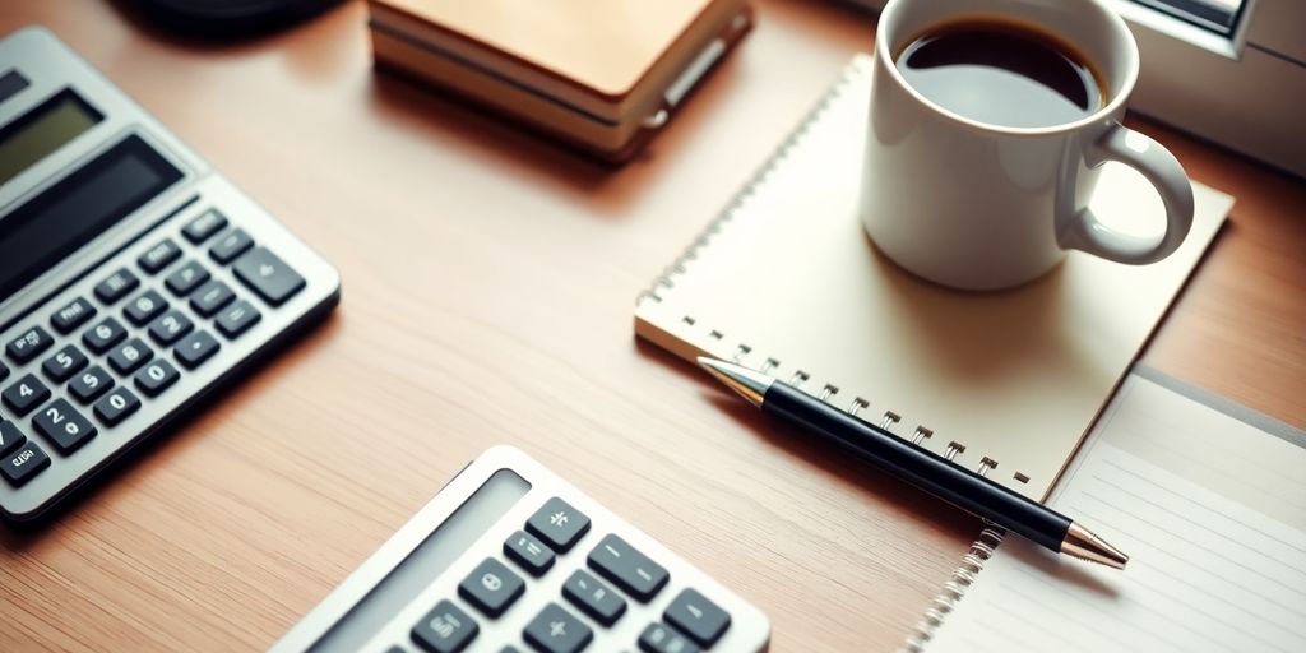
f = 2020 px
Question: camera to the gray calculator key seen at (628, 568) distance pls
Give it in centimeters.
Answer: 58.6

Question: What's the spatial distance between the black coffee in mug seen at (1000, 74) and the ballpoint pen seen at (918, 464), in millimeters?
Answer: 130

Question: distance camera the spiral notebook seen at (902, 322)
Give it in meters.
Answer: 0.655

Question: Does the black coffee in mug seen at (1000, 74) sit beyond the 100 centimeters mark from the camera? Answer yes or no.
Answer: No.

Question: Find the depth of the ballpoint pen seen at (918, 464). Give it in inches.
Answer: 24.2

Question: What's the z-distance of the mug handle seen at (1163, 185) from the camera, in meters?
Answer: 0.609

